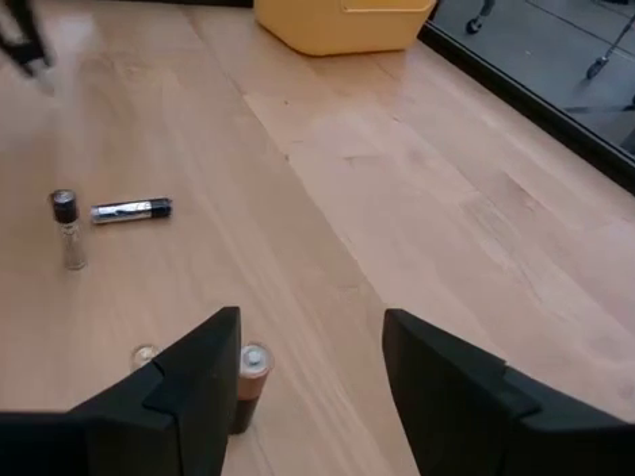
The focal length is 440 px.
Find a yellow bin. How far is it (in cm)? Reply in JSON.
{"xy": [326, 27], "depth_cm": 43.3}
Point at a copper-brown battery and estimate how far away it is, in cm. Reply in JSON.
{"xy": [257, 359], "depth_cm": 14.6}
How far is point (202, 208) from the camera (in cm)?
26.5
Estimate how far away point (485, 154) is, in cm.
38.3
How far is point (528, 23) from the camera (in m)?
3.971
